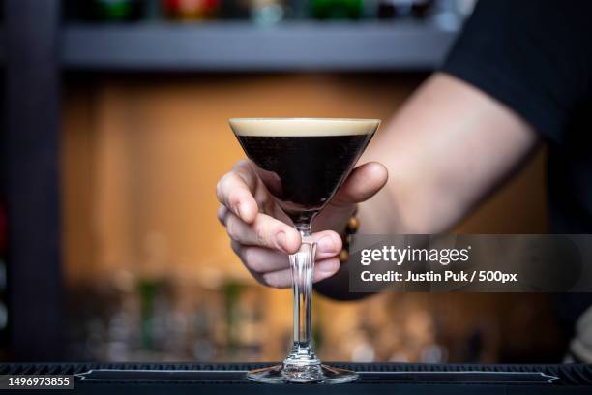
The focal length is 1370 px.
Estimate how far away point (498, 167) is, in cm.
121.9
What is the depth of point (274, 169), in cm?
88.4
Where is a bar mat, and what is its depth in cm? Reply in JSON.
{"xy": [366, 377], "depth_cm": 84.9}
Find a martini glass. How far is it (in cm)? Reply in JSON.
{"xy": [303, 196], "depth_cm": 88.6}
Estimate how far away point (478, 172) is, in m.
1.21
